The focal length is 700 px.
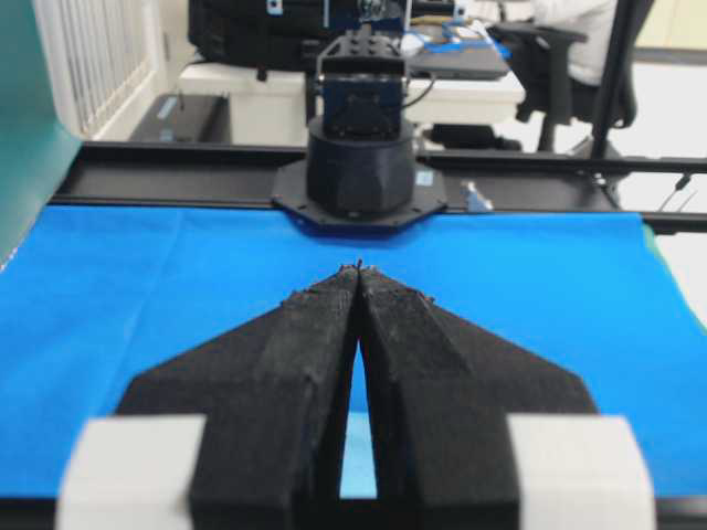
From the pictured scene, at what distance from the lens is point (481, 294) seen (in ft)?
2.19

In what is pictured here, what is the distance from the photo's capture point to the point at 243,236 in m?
0.77

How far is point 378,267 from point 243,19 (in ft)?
3.17

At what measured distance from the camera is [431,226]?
77.2 centimetres

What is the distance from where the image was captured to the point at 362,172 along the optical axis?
74.2 cm

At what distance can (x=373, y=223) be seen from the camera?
75.0 centimetres

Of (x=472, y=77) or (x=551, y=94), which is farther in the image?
(x=551, y=94)

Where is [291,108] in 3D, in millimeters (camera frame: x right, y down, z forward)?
(-109, -333, 1539)

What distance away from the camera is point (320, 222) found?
0.76 meters

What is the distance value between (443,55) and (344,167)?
789 millimetres

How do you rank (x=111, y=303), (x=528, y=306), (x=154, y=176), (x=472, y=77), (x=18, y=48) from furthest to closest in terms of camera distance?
(x=472, y=77)
(x=154, y=176)
(x=18, y=48)
(x=111, y=303)
(x=528, y=306)

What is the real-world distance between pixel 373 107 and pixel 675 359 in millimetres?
649

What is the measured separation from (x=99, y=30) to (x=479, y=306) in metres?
0.95

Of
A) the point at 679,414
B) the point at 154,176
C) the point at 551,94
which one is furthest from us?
the point at 551,94

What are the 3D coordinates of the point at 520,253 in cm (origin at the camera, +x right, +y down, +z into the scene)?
(18.6, -0.7, 72.6)

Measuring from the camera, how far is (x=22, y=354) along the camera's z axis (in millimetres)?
103

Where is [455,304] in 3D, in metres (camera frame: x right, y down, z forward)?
(0.107, 0.041, 0.654)

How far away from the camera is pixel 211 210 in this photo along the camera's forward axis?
2.651ft

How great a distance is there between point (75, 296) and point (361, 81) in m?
0.35

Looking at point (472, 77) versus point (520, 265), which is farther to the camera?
point (472, 77)

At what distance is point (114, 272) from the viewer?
70.8 cm

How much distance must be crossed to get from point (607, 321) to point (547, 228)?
668 mm

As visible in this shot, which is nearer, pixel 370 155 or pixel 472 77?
pixel 370 155
